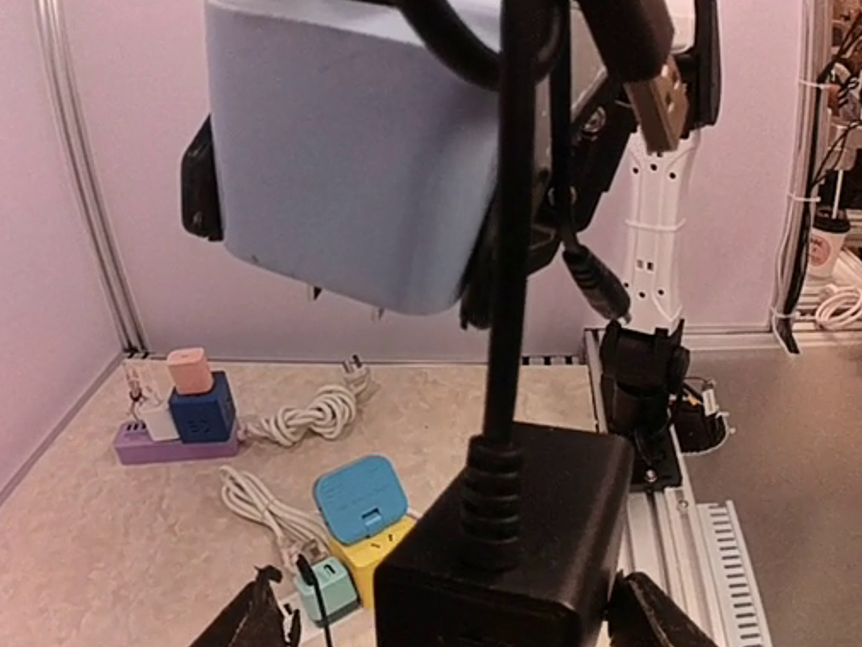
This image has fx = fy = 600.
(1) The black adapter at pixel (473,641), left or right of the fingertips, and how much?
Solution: Should be 0.4 cm to the right.
